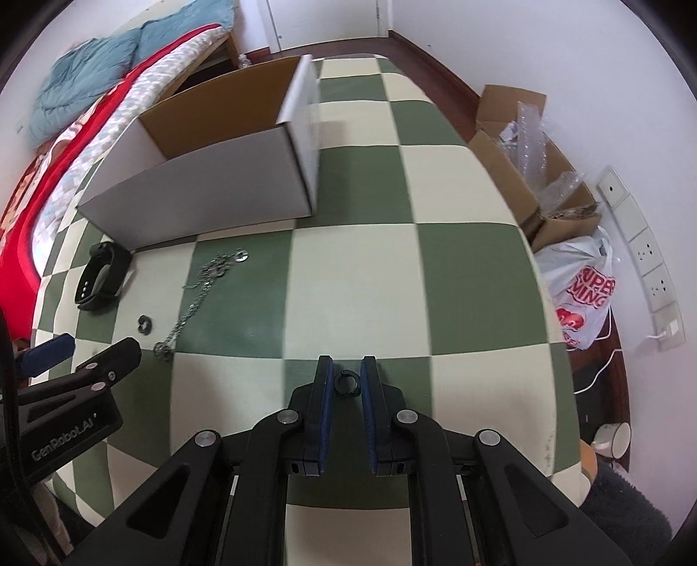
distance from camera to the box at <209, 192>?

5.3 inches.

Estimate depth: the spot at <146, 358>.

5.6 inches.

Calculate the distance from the table at <349, 270> to the box at <209, 192>.

3.8 inches.

Where along the depth axis is the table at <349, 270>, counting from the camera?

5.9 inches.

How much is the distance from the spot at <431, 85> to the spot at <411, 331>?

55.9 inches.

I need to know if the spot at <158, 197> is closer than 10 inches to the camera. Reply YES or NO.

YES.

